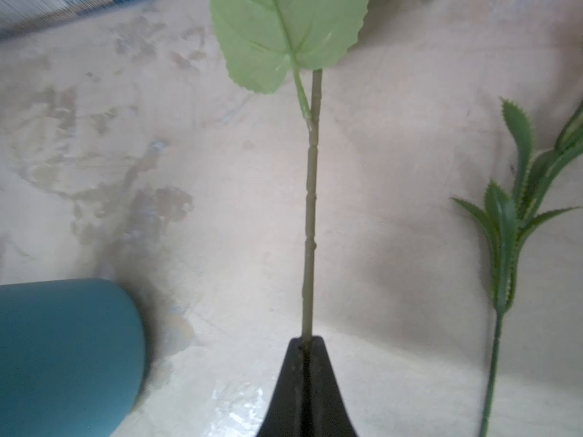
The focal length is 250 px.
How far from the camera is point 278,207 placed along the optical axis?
159 millimetres

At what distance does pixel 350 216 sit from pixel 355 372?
0.078 meters

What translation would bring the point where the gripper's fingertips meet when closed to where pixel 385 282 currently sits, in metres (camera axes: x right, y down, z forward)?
(0.046, -0.018, 0.035)

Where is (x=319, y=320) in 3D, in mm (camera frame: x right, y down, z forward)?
(16, 53, 138)

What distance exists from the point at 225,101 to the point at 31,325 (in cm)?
16.5

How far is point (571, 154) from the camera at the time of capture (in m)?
0.100

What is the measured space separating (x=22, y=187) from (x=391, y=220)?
35.0 centimetres

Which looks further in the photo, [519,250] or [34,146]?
[34,146]

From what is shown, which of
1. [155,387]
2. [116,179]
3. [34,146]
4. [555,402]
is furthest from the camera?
[34,146]

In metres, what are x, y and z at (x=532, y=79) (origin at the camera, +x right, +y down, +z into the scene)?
(0.126, -0.068, 0.120)

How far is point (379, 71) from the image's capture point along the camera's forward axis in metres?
0.150

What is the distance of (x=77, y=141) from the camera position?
0.805ft

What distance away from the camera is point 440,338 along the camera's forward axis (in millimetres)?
116

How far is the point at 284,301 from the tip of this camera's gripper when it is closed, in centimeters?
5.4

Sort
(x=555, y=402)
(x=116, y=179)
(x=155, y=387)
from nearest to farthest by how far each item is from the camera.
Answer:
1. (x=555, y=402)
2. (x=155, y=387)
3. (x=116, y=179)

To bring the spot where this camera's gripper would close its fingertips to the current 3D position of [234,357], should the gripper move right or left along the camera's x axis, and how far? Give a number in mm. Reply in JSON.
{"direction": "left", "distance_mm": 39}

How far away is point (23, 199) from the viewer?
0.851 ft

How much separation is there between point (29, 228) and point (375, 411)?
1.066 feet

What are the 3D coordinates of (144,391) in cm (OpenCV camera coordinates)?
(-9.8, 10.8, 17.2)

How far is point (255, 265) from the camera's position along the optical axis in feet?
0.519

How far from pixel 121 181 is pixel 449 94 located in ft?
0.813

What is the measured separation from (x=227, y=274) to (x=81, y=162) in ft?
0.614

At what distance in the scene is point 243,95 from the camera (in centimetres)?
18.5

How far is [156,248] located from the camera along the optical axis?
189 mm

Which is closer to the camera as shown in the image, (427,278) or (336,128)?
(427,278)

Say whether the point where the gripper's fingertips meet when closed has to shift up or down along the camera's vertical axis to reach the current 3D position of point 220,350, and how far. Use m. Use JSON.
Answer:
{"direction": "down", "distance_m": 0.027}
